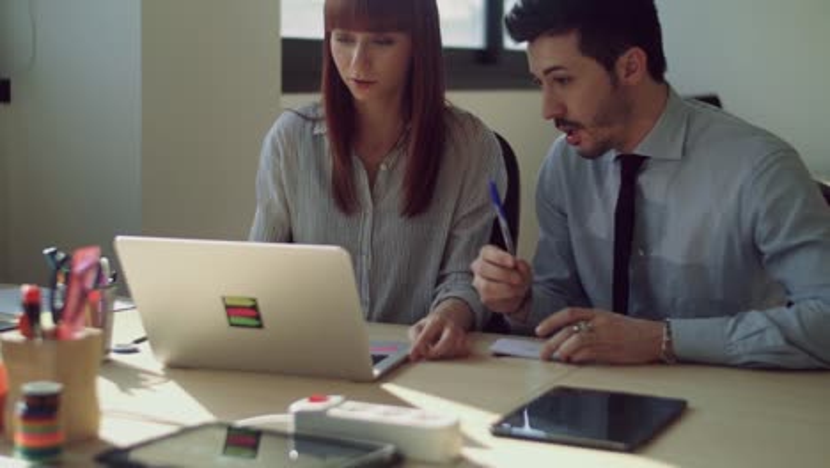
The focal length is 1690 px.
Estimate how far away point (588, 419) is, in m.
1.940
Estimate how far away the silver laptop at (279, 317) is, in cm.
215.3
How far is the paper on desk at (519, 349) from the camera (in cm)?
235.3
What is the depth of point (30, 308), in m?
1.831
